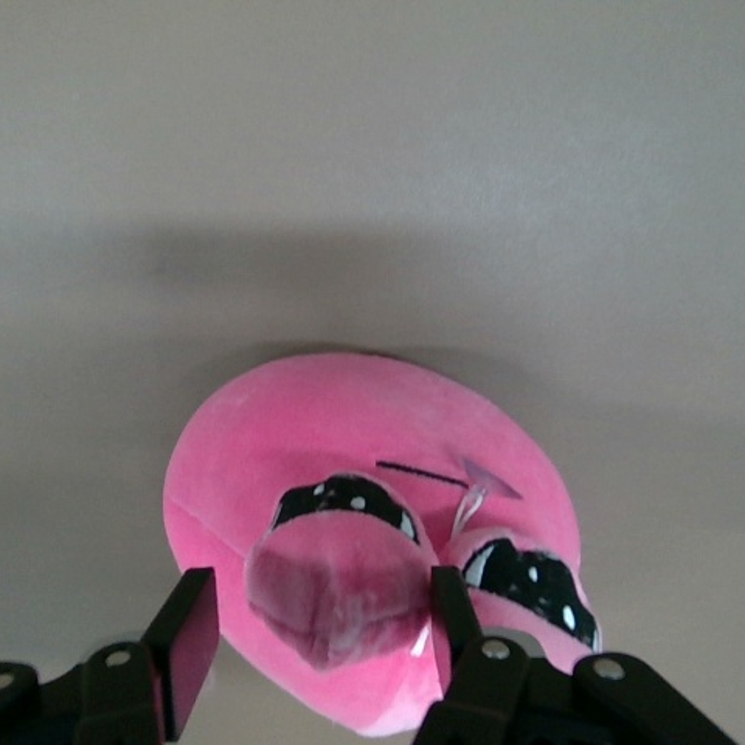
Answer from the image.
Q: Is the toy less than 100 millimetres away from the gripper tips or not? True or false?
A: True
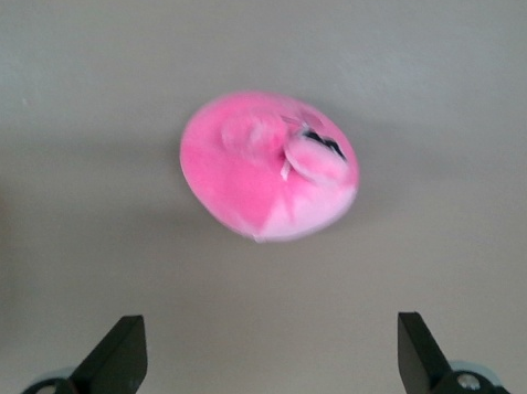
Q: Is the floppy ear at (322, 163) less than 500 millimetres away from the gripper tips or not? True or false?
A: True
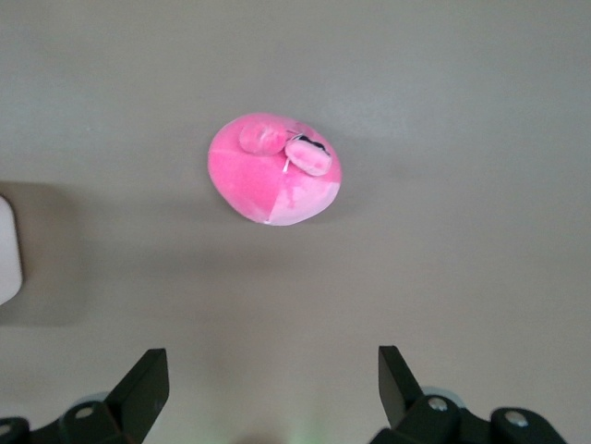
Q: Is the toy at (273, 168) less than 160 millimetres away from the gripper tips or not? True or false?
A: False
